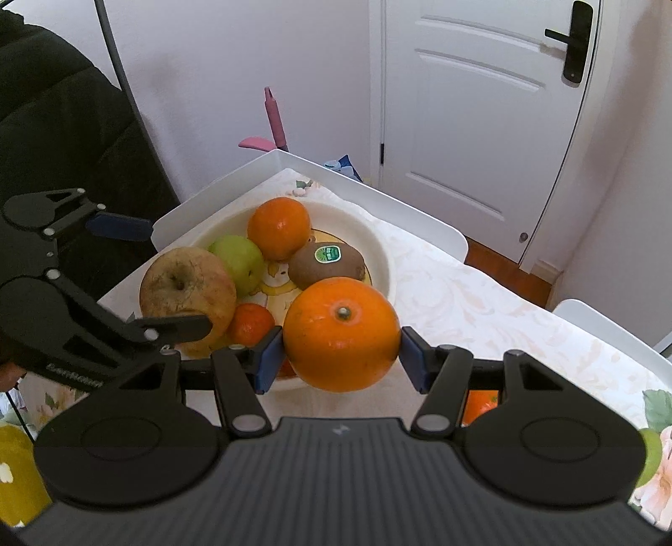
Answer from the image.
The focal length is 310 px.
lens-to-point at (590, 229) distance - 846 millimetres.
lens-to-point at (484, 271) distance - 1239 millimetres.
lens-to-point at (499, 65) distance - 777 millimetres.
